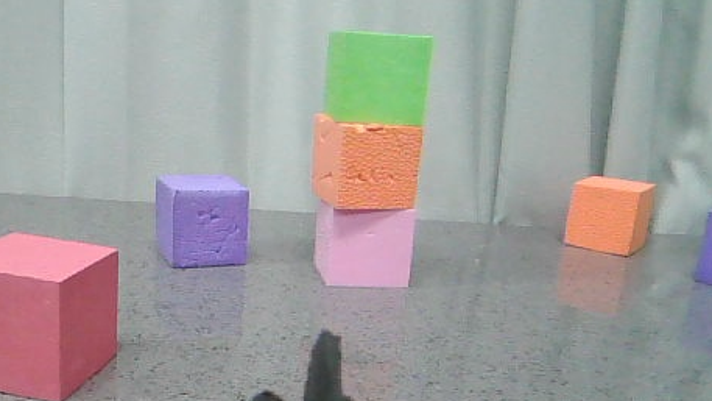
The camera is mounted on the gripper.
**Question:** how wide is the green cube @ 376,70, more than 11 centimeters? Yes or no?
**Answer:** no

